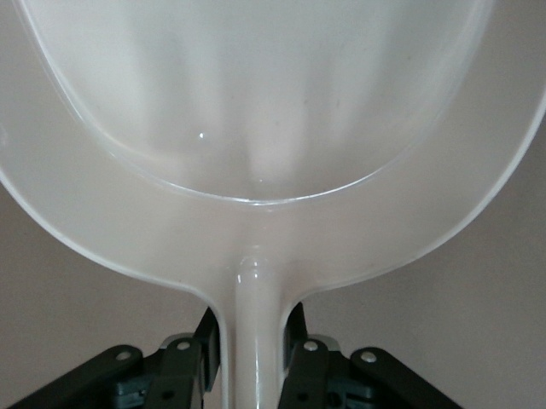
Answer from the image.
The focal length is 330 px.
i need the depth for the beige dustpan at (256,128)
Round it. 16 cm
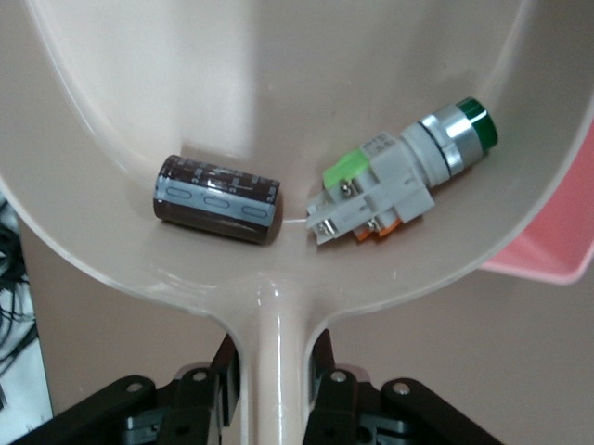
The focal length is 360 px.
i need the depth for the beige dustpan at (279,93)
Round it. 18 cm
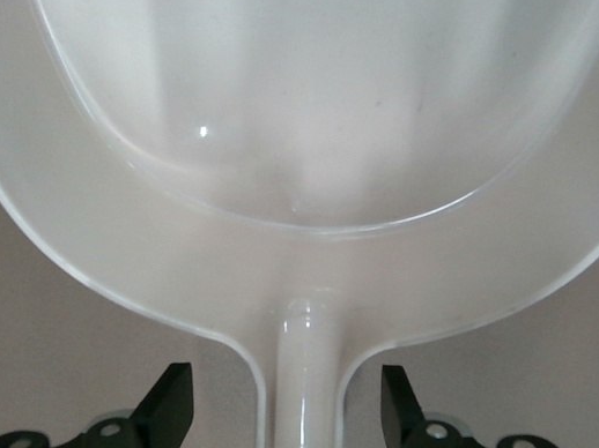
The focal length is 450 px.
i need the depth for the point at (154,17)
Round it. 16 cm
